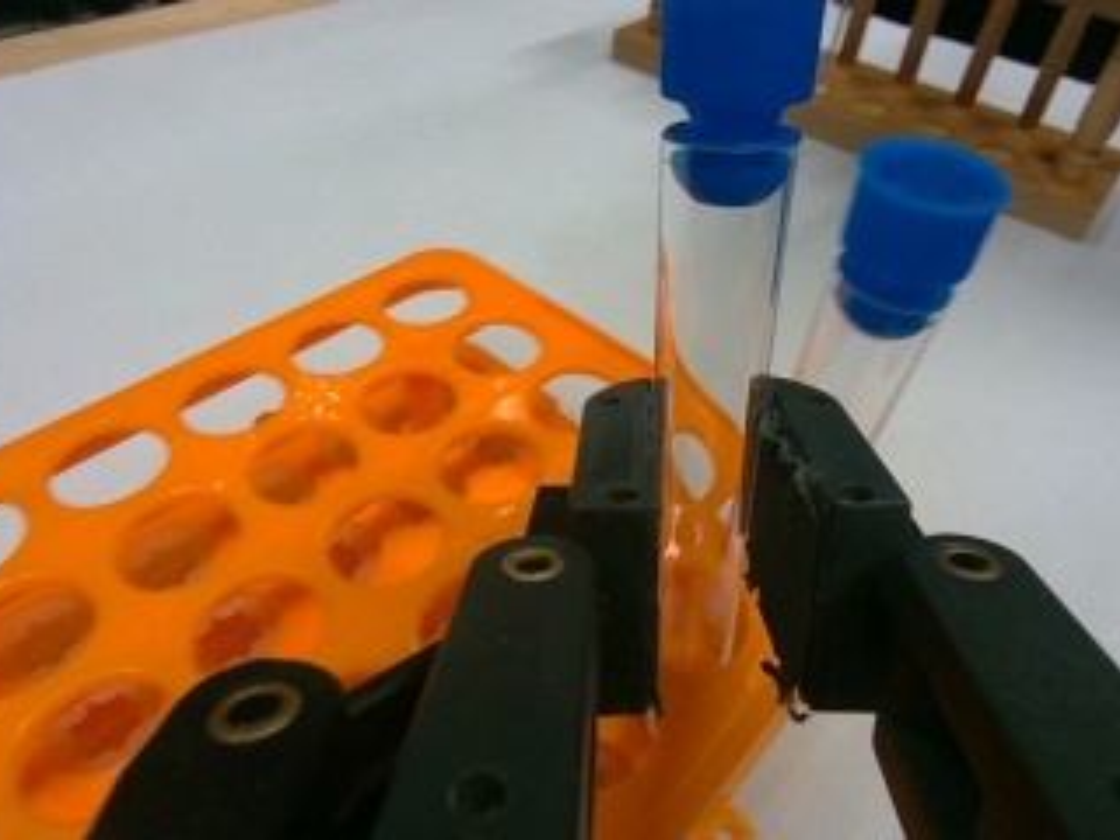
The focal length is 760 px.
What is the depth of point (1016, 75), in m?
0.425
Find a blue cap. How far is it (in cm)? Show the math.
Pixel: (929, 201)
Opposite edges: (899, 336), (943, 142)
Size in pixels = √((943 - 899)² + (336 - 142)²) = 199 px
Actual size ≈ 2.3 cm
Depth = focal length · actual size / size in pixels = 760 · 2.3 / 199 = 8.8 cm
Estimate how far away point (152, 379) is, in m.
0.142
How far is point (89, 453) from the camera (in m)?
0.134
